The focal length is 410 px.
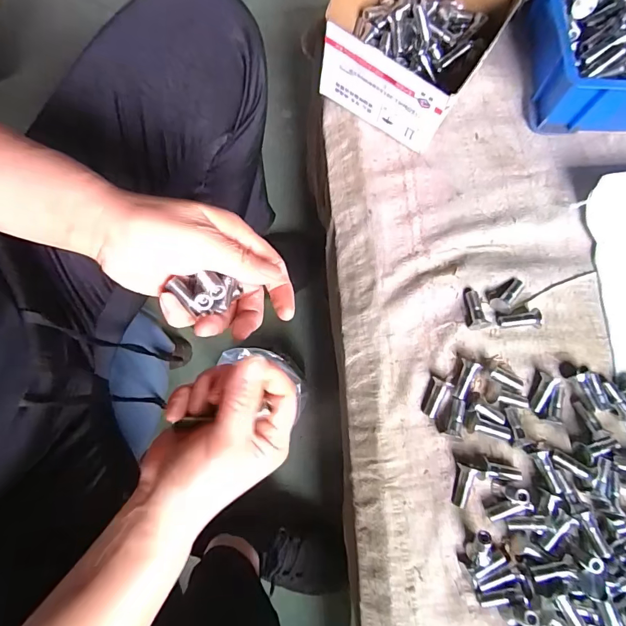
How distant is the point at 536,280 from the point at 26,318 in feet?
1.448

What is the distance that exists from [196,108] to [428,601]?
1.480 feet

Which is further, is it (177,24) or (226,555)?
(226,555)

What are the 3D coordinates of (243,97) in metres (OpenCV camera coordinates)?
(-0.064, -0.201, 0.379)

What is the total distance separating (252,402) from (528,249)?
0.330 metres

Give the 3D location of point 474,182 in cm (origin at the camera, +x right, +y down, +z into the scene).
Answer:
(16.6, -13.4, 41.7)

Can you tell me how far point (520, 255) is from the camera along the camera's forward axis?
0.410 metres

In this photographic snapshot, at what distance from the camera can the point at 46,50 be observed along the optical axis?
0.836m

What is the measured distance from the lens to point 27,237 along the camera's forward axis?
258mm

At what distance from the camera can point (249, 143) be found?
42.0 cm

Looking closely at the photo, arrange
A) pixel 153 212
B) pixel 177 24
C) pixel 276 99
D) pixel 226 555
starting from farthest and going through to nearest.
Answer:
pixel 276 99 > pixel 226 555 > pixel 177 24 > pixel 153 212

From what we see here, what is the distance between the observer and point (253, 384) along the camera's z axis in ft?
0.770

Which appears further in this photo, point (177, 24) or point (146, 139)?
point (146, 139)

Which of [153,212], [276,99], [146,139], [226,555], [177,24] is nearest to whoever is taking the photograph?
[153,212]

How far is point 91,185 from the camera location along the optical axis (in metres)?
0.228

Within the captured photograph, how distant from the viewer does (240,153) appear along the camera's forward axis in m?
0.420

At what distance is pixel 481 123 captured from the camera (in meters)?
0.434

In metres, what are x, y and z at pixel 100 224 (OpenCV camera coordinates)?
(-0.119, -0.049, 0.228)

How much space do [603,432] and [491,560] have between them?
0.147 m

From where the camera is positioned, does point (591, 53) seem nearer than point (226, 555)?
Yes

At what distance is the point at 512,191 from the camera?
41.6 centimetres

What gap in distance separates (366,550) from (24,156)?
38.5 cm

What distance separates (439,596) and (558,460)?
15.2cm
